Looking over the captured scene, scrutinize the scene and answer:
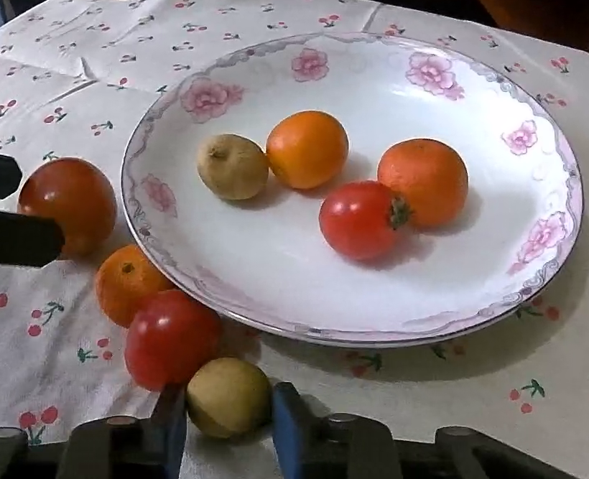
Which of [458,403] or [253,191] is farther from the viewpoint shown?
[253,191]

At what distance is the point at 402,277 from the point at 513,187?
0.069m

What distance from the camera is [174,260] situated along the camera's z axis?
0.178 m

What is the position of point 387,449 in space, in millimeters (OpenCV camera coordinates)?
(17, 35, 85)

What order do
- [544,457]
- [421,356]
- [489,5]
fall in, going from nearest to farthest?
[544,457] < [421,356] < [489,5]

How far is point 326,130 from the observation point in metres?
0.214

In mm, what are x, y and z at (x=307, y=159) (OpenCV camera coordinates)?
(6, -32, 212)

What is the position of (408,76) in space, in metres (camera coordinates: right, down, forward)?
(0.060, -0.084, 0.262)

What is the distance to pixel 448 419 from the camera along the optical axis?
6.41 inches

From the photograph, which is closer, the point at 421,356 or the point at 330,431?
the point at 330,431

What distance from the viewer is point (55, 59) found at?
329mm

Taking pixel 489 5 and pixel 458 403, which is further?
pixel 489 5

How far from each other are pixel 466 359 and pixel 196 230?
0.114 metres

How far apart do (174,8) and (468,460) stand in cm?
38.2

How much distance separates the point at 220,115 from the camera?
0.251 m

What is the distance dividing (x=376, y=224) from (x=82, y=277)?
0.121 m

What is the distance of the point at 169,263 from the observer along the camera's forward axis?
0.171m

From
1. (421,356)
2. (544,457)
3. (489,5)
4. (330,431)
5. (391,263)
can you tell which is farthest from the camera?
(489,5)

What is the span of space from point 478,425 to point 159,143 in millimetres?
170

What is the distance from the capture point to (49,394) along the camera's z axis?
0.563 ft

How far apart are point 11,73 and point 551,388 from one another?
1.202 ft

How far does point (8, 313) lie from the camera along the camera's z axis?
195 millimetres

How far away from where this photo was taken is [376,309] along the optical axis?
7.28 inches
